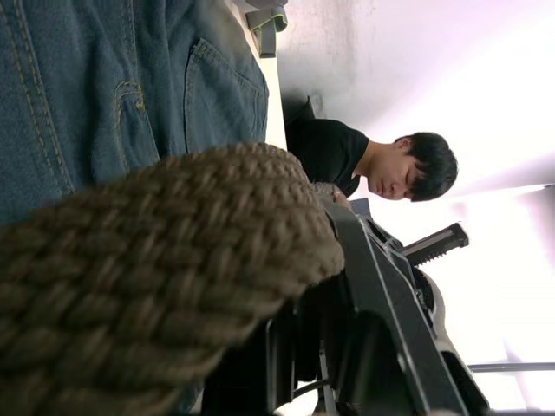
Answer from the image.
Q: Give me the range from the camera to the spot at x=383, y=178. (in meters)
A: 1.052
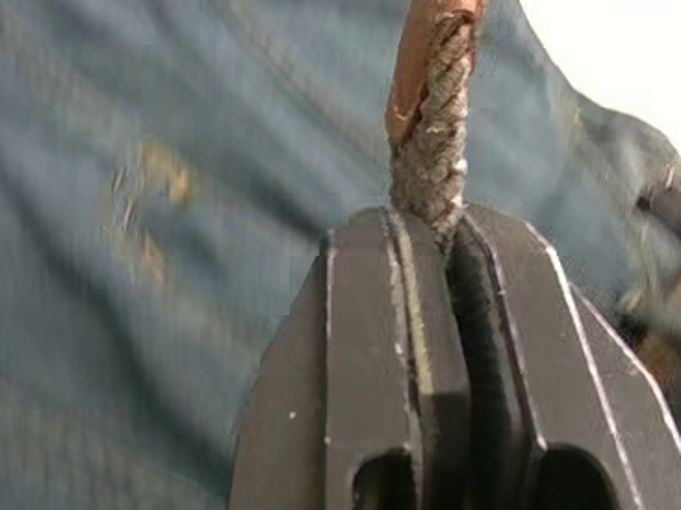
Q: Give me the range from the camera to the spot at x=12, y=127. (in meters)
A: 0.197
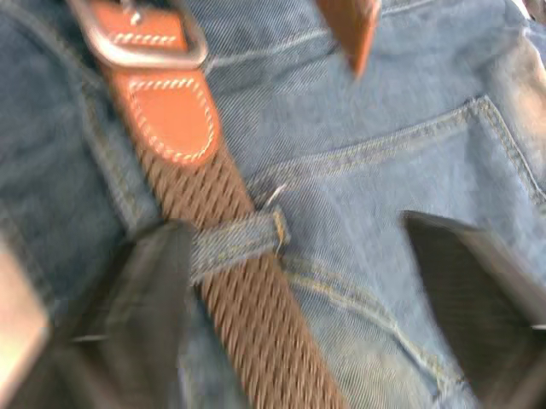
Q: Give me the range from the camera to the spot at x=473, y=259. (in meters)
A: 0.068
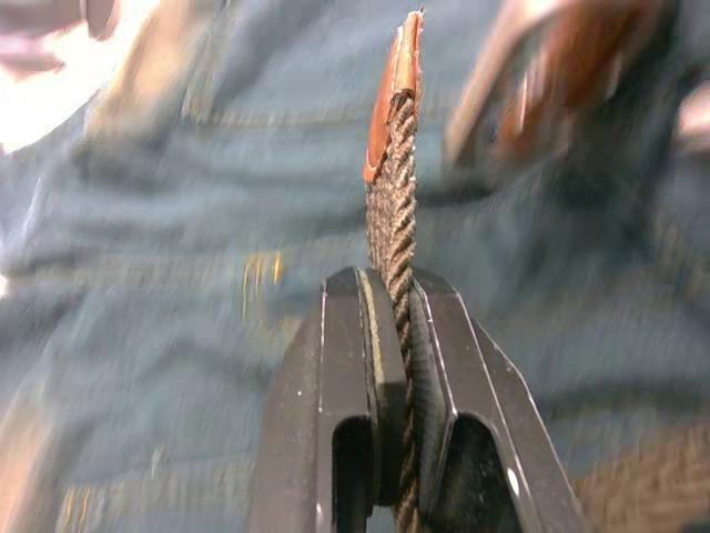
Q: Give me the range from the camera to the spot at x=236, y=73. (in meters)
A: 0.235
